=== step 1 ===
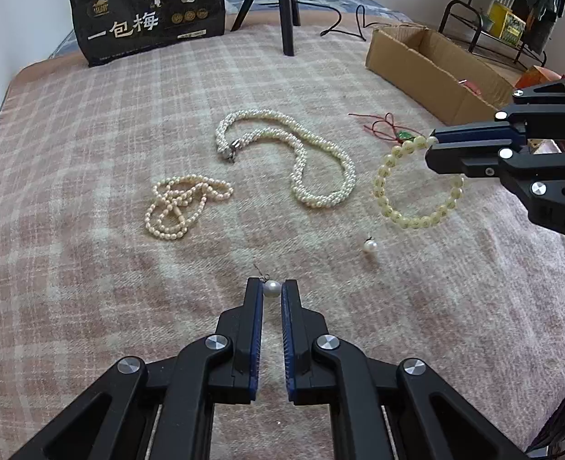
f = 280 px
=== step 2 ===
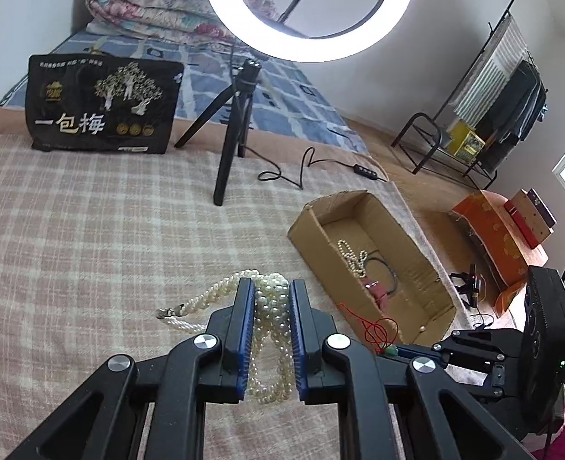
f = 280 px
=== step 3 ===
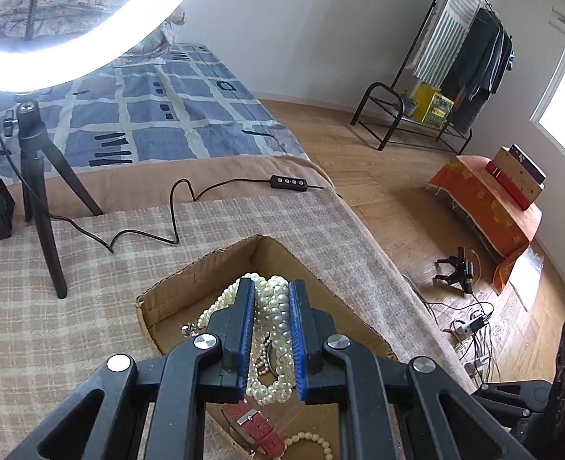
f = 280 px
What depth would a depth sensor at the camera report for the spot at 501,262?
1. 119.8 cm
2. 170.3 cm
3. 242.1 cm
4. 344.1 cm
1.
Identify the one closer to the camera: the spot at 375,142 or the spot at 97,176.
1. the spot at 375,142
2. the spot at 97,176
2.
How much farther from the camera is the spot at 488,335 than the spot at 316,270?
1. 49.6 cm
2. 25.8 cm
1.
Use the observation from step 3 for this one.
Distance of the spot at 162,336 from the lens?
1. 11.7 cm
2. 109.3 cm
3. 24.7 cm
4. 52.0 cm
3.
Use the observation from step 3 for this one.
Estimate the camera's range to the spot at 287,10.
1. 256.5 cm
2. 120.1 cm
2.
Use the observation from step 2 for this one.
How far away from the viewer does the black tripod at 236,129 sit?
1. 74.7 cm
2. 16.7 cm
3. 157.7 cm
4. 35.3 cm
4.
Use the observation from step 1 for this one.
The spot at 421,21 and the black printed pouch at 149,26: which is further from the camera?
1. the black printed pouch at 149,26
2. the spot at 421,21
2.
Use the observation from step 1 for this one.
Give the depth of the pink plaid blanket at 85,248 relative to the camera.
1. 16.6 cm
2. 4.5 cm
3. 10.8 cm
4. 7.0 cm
1.
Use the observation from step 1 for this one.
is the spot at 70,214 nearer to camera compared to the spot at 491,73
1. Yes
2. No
1.
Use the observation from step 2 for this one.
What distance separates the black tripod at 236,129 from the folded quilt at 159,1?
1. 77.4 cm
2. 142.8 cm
1.
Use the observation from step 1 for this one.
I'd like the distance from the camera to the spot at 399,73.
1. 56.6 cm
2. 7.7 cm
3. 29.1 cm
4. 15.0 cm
3.
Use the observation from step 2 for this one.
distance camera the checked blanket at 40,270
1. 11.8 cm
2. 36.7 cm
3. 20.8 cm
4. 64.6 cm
3.
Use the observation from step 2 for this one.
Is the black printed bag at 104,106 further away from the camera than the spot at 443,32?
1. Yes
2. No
2.
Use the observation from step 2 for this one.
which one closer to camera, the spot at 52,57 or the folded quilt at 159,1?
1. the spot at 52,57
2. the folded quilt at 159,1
1.
